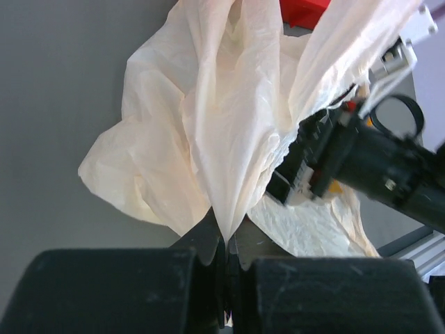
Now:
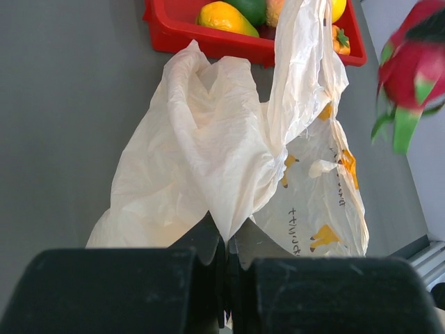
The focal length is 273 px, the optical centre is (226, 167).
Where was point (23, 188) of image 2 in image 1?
[15, 137]
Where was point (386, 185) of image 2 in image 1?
hidden
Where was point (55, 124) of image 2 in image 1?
[54, 66]
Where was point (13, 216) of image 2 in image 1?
[3, 169]
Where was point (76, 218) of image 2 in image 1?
[75, 177]
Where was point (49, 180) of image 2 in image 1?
[45, 131]
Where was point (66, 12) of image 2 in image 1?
out of view
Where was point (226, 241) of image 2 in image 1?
on the gripper
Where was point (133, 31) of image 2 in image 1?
out of view
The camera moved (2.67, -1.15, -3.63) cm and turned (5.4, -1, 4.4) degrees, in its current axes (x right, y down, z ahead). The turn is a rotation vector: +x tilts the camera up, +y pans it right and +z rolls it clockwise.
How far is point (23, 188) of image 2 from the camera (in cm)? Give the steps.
In image 1: (15, 137)
Lens distortion: small
Without the rotation = (15, 137) rotated by (-5.4, 1, -4.4) degrees = (22, 179)
Parallax in y = 179 - 188 = -9 px, too small to triangulate
Estimated depth: about 28.3 cm
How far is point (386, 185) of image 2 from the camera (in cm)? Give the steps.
In image 1: hidden, so can't triangulate
Estimated depth: about 62.9 cm
